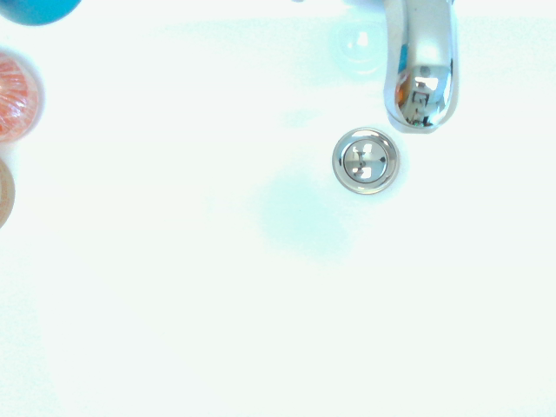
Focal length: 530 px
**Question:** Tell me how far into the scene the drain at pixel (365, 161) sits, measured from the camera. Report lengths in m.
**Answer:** 0.50 m or so.

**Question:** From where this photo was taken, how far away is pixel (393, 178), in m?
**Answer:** About 0.50 m from the camera.

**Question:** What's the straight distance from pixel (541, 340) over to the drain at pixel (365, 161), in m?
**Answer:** Best guess: 0.23 m.

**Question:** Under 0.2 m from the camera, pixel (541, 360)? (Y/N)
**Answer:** N

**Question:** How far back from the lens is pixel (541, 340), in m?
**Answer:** 0.49 m from the camera.

